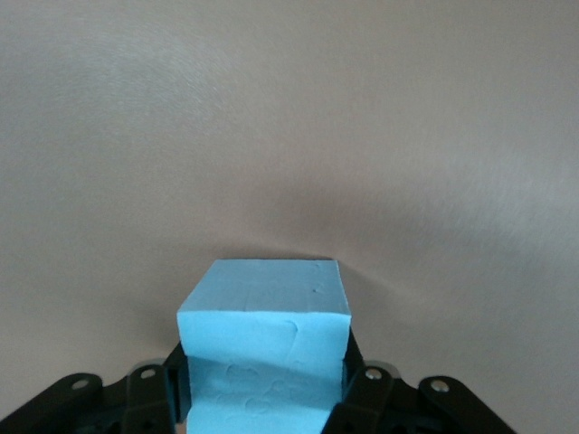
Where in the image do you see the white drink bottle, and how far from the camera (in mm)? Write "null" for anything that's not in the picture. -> null
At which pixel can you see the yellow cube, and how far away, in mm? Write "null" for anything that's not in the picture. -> null
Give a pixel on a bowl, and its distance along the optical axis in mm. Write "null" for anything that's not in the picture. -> null
